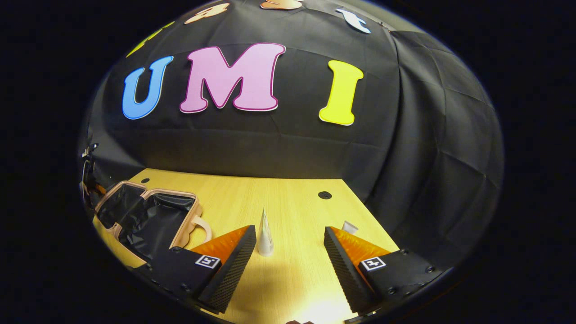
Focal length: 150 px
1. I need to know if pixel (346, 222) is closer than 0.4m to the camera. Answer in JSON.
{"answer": true}
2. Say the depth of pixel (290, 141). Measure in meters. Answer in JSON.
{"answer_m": 0.549}
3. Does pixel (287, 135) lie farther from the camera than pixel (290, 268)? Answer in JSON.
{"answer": true}
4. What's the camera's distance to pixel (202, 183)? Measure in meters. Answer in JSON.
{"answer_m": 0.541}
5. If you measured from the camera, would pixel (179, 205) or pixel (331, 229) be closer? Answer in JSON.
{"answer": "pixel (331, 229)"}
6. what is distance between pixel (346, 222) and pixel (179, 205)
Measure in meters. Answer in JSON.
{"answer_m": 0.473}
